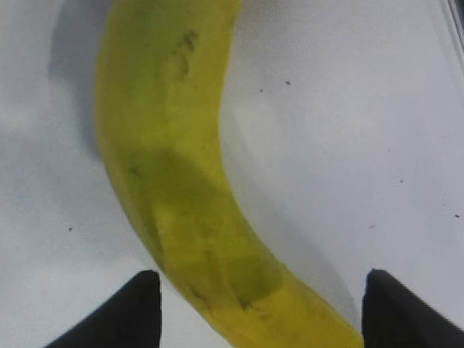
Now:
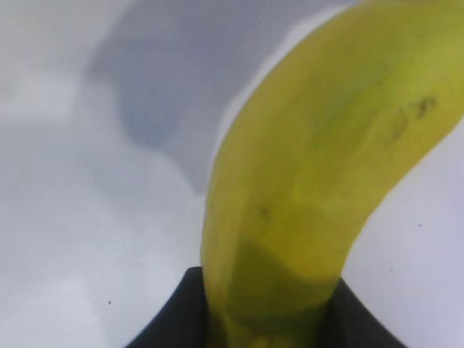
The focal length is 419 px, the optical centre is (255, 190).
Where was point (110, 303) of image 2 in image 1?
[72, 228]
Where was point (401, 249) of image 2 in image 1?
[380, 204]
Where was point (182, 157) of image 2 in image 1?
hidden
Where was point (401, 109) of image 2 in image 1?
moved
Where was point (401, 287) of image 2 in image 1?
[378, 247]
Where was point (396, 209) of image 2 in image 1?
[377, 161]
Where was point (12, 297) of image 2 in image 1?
out of view
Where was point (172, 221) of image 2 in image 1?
hidden
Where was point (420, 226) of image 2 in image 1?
[401, 181]
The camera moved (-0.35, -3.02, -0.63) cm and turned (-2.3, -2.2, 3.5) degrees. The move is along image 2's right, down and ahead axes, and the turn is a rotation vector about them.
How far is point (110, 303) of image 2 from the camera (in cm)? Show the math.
Match in image 1: (72, 228)
Lens distortion: small
With the camera's turn undone = (72, 228) rotated by (2.3, 2.2, -3.5) degrees = (93, 221)
Parallax in y = 221 - 303 = -82 px
Pixels from centre = 221 - 190 = 31 px
Depth = (focal length × move down - pixels from centre × move ahead) / parallax = (419 × (-3.02) - 31 × (-0.63)) / (-82) = (-1265.38 - (-19.53)) / (-82) = -1245.85 / (-82) = 15.2 cm
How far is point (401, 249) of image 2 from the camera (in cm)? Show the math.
Match in image 1: (380, 204)
Lens distortion: small
With the camera's turn undone = (380, 204) rotated by (2.3, 2.2, -3.5) degrees = (398, 179)
Parallax in y = 179 - 249 = -70 px
Pixels from centre = 179 - 190 = -11 px
Depth = (focal length × move down - pixels from centre × move ahead) / parallax = (419 × (-3.02) - (-11) × (-0.63)) / (-70) = (-1265.38 - 6.93) / (-70) = -1272.31 / (-70) = 18.2 cm
